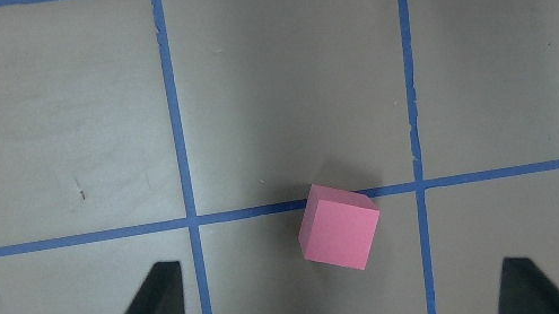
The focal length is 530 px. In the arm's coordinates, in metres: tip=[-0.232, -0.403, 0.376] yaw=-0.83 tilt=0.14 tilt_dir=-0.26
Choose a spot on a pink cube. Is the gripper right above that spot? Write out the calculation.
Pink cube: pixel (340, 217)
Where the gripper would land: (278, 132)
Offset right in the picture ≈ 0.053 m
Offset up in the picture ≈ -0.074 m
Picture right, in the arm's axes = (cos(yaw), sin(yaw)) = (cos(-0.83), sin(-0.83)) = (0.675, -0.738)
Picture up, in the arm's axes = (-sin(yaw), cos(yaw)) = (0.738, 0.675)
Move = offset right * picture right + offset up * picture up = 0.053 * (0.675, -0.738) + (-0.074) * (0.738, 0.675) = (-0.019, -0.089) m
Target = tip + move = (-0.232, -0.403) + (-0.019, -0.089) = (-0.251, -0.492) m
Distance to move = sqrt((-0.019)^2 + (-0.089)^2) = 0.091 m
Lined up (within 0.02 m)? 0.091 >= 0.02, so no
